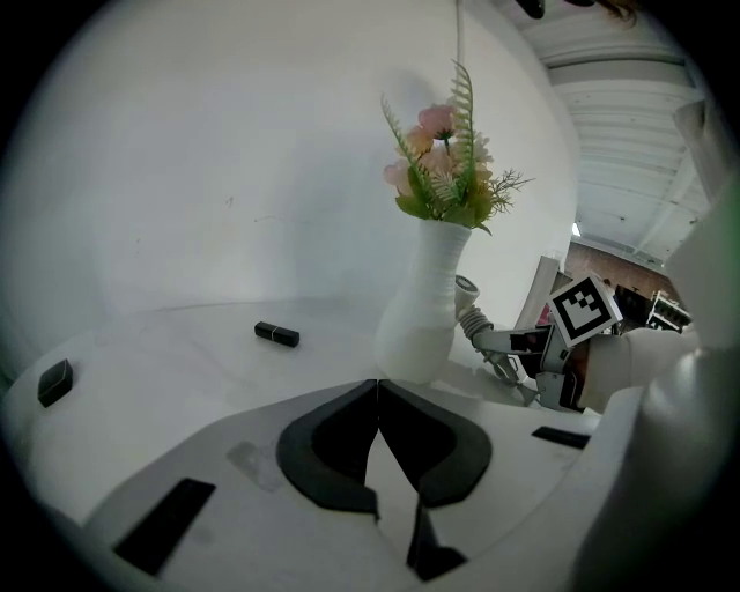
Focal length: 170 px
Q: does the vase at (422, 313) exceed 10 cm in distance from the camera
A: yes
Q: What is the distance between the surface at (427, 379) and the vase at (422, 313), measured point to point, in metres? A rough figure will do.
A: Around 0.10 m, point to point.
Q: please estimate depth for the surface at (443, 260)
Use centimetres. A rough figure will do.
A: It's roughly 17 cm from the lens.
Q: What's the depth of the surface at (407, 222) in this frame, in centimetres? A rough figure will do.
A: Roughly 42 cm from the viewpoint.
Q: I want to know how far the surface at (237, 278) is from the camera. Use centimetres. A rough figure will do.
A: I'd say 32 cm.
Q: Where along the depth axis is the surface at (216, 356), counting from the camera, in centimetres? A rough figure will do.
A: The surface at (216, 356) sits about 19 cm away.
